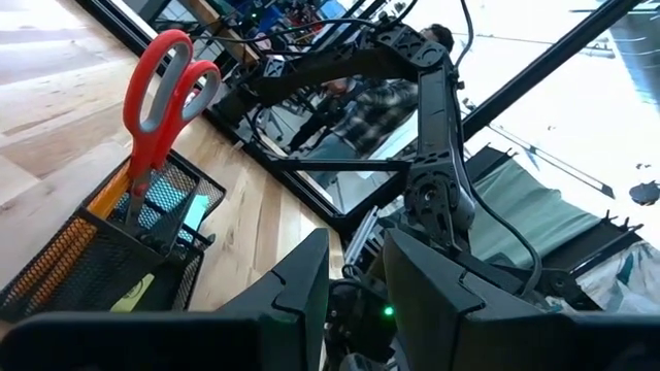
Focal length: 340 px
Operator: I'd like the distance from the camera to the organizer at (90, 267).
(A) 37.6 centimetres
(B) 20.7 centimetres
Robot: (B) 20.7 centimetres
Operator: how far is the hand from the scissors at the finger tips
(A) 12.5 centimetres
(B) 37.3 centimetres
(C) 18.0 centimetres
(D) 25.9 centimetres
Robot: (C) 18.0 centimetres
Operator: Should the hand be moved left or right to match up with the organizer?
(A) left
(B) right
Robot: (A) left
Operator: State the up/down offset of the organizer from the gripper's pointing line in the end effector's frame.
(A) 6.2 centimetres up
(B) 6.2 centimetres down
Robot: (B) 6.2 centimetres down
